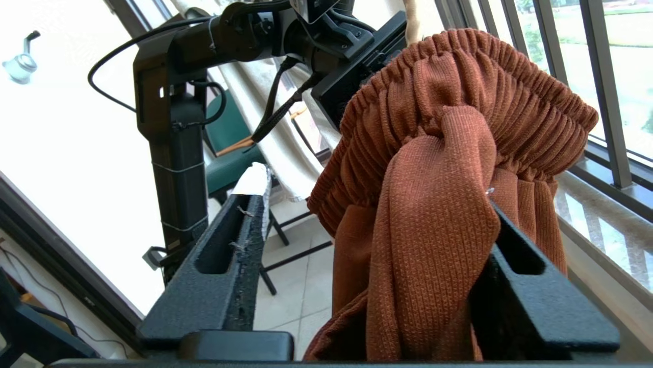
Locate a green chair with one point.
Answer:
(229, 163)

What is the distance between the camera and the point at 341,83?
0.28 metres

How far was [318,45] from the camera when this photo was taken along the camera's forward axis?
1.027 feet

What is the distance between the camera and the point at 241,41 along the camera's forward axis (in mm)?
356

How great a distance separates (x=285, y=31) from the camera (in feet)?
1.12

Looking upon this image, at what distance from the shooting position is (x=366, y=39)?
286 mm

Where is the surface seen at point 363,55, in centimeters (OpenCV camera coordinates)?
(3.0, -10.9, 28.1)

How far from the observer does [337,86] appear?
0.935ft

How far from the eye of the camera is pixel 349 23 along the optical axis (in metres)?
0.31

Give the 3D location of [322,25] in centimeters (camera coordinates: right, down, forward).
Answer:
(-0.5, -14.8, 30.8)

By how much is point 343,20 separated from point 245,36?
111mm

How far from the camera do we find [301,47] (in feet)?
1.10
